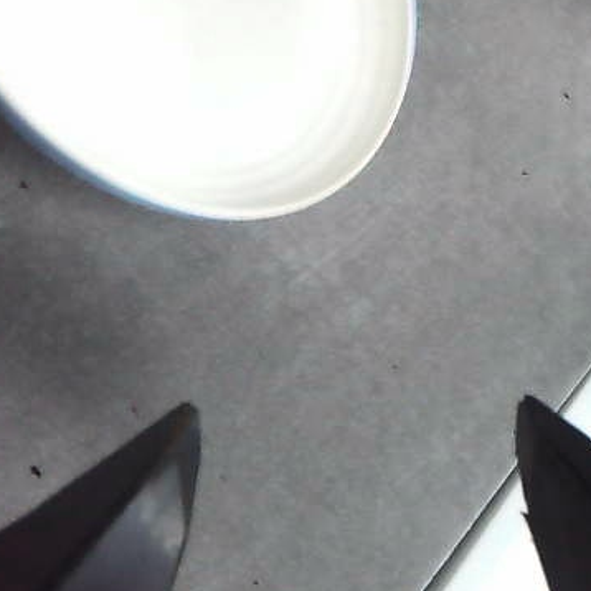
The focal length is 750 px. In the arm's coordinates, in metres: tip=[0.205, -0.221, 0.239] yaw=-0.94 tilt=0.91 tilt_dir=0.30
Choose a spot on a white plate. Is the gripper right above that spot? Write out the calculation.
White plate: at (189, 14)
Spot straight below the gripper: (158, 554)
Offset right in the image ≈ -0.024 m, ignoring height (the point only appears right of the landing spot because of the viewpoint)
Offset up in the image ≈ 0.203 m
Image right, in the arm's axes = (cos(yaw), sin(yaw)) = (cos(-0.94), sin(-0.94)) = (0.590, -0.808)
Image up, in the arm's axes = (-sin(yaw), cos(yaw)) = (0.808, 0.590)
Move = offset right × image right + offset up × image up = -0.024 × (0.590, -0.808) + 0.203 × (0.808, 0.590) = (0.150, 0.139) m
Goal = tip + move = (0.205, -0.221) + (0.150, 0.139) = (0.355, -0.082) m
Distance to move = √(0.150² + 0.139²) = 0.205 m
Lined up (within 0.02 m)? 0.205 ≥ 0.02, so no
